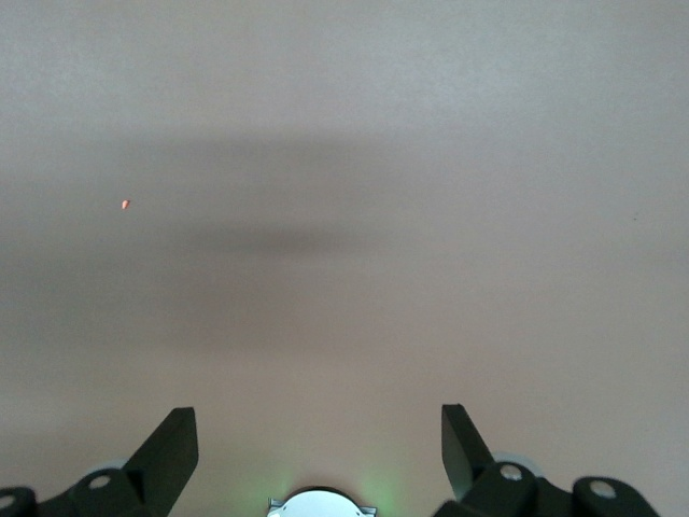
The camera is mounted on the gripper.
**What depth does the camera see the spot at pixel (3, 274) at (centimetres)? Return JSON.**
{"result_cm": 58.7}

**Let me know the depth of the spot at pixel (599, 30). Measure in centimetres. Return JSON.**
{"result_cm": 44.2}

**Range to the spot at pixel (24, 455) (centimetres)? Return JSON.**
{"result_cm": 70.5}

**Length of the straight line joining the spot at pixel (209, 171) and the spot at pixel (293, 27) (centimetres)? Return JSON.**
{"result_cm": 19.6}

